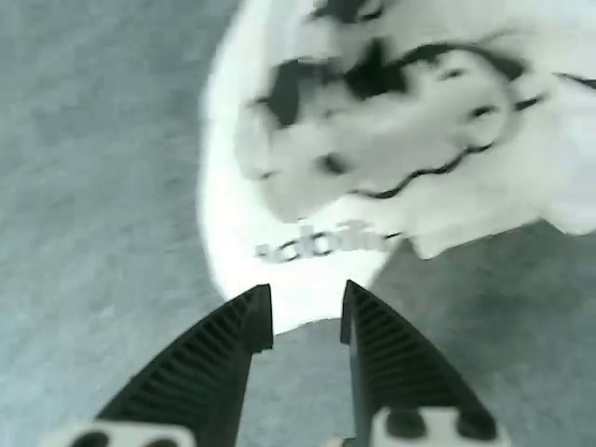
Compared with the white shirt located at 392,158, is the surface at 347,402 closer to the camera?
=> No
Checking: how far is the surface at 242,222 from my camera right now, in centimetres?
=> 22.7 centimetres
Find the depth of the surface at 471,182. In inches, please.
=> 8.6 inches
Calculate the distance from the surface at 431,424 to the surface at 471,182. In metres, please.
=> 0.167 metres
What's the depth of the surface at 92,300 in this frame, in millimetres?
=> 244 millimetres
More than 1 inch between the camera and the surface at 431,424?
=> Yes
